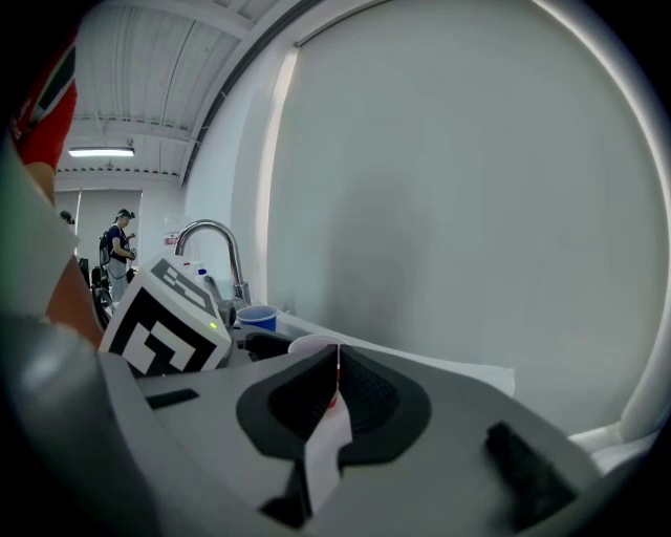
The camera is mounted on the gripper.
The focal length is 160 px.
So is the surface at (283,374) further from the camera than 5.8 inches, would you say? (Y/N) N
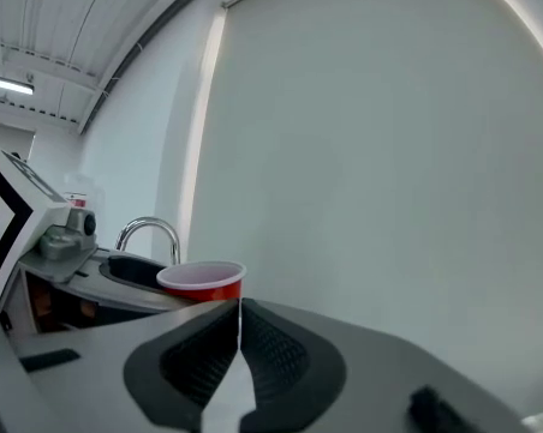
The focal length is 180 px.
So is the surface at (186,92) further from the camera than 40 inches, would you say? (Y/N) N
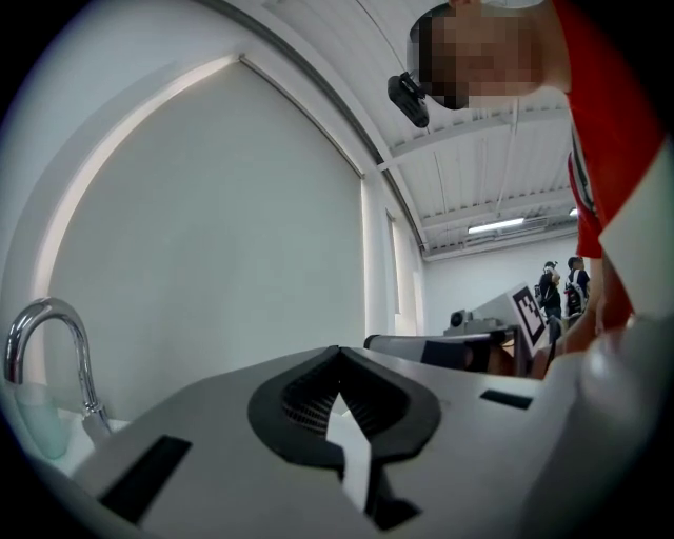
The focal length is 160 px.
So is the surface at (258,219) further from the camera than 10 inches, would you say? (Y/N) Y
